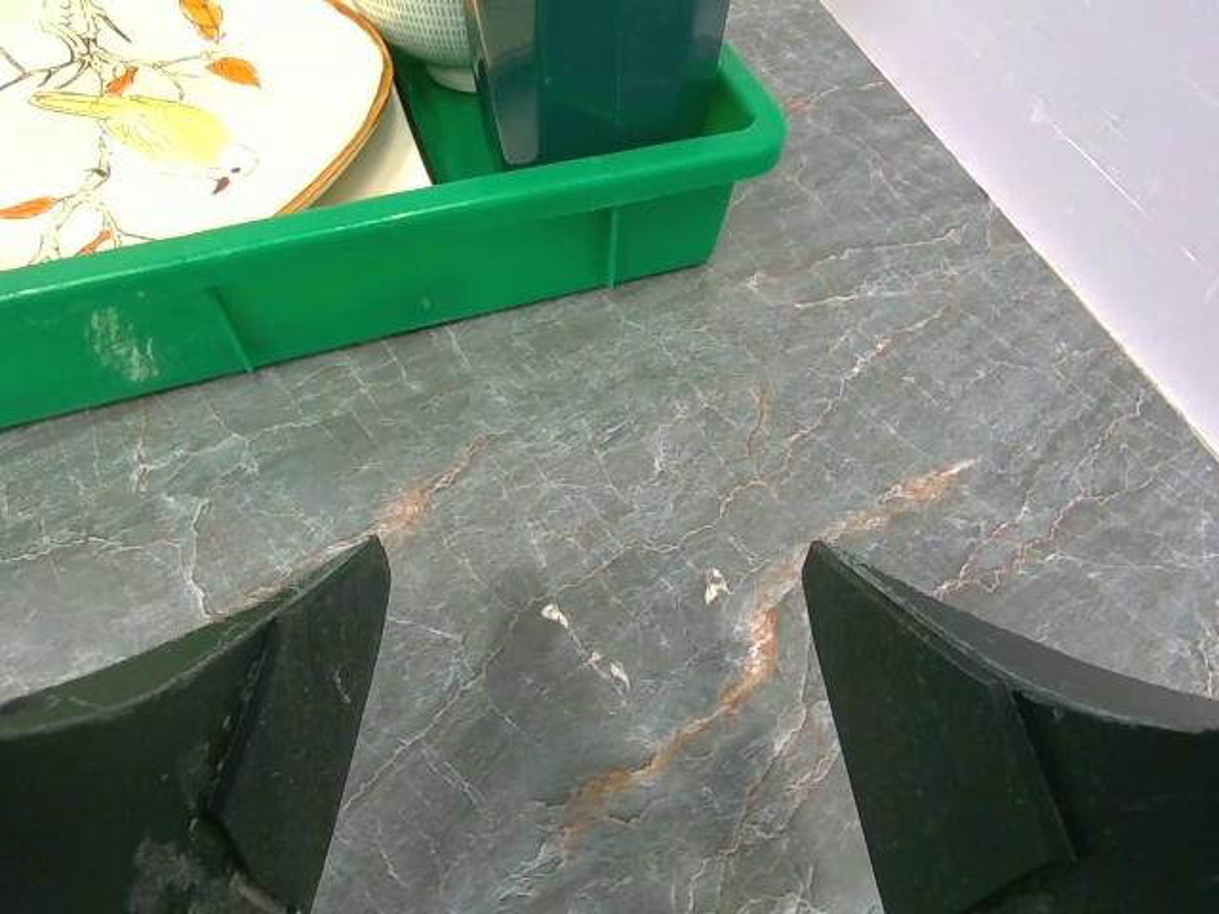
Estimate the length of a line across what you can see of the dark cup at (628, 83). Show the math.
Real size ≈ 7.5 cm
Opposite edges: (479, 83), (713, 83)
Size in the image = 713 - 479 = 234 px
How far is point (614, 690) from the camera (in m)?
0.20
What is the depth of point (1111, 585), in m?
0.22
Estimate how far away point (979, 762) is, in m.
0.08
